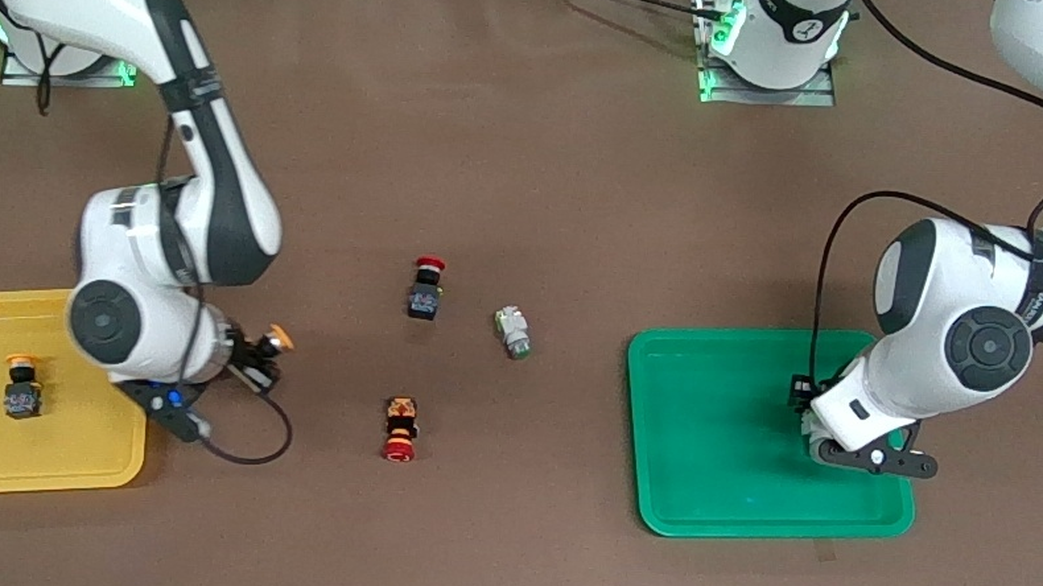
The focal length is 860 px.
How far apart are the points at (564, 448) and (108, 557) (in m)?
0.573
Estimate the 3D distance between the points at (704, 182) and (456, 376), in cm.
45.1
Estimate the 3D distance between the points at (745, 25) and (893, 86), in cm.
25.1
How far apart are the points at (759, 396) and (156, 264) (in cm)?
76.0
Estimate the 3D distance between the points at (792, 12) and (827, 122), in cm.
17.6
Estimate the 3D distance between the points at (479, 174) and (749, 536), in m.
0.592
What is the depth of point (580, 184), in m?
1.199
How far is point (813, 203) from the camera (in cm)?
118.8
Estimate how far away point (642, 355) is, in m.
1.111
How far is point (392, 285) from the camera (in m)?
1.149
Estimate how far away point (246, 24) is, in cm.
128.5
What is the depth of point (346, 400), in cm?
110.1
